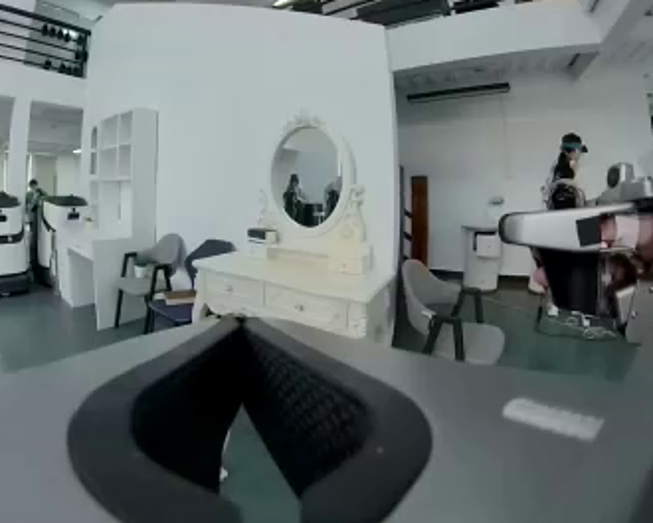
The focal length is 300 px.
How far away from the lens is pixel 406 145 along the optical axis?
3.88 meters

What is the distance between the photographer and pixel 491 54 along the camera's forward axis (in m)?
2.29

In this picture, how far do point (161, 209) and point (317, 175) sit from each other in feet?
4.80

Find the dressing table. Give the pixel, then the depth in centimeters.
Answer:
[295,284], 132.6 centimeters

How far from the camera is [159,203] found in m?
2.22

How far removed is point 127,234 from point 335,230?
1.73 m

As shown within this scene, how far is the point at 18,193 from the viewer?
2.22m

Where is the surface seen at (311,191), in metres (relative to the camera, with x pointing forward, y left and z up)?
(1.642, 0.074, 0.385)

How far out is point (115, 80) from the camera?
2260 millimetres

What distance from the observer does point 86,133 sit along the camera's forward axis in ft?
8.62

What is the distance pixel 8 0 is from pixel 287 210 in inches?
177.52

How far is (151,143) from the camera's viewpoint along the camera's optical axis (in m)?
2.08

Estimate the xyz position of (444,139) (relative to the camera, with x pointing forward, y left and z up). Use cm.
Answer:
(370.4, -158.3, 147.8)

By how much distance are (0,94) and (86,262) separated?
7.856 feet

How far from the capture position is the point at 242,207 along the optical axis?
6.038 feet

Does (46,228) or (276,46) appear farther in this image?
(46,228)

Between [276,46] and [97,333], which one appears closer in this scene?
[276,46]

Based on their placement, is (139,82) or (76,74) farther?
(76,74)
